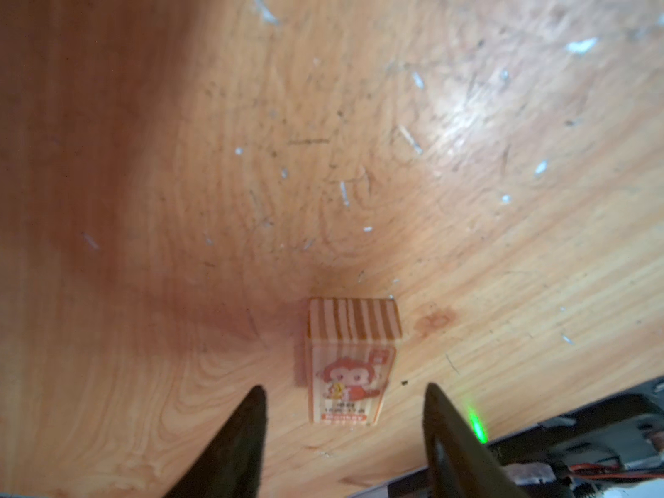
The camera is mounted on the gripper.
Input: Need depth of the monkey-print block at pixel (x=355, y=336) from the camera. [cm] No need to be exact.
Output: Roughly 8cm.
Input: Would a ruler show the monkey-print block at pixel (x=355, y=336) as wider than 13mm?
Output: Yes
